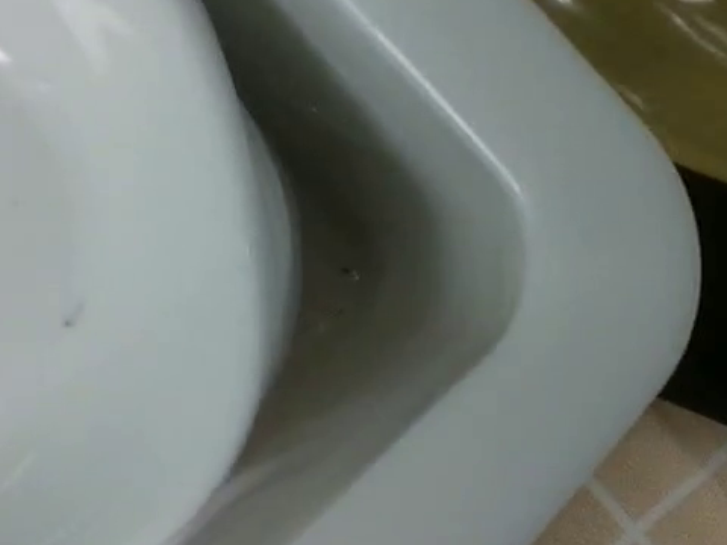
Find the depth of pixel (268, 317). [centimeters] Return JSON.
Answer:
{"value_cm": 19.6}
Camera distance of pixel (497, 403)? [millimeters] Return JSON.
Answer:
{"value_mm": 174}
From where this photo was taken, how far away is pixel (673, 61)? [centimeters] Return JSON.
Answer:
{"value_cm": 28.6}
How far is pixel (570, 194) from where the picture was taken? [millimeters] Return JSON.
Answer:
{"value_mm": 175}
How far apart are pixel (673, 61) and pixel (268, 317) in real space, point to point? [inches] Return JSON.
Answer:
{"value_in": 5.1}
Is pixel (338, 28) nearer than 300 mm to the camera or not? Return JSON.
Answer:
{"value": true}
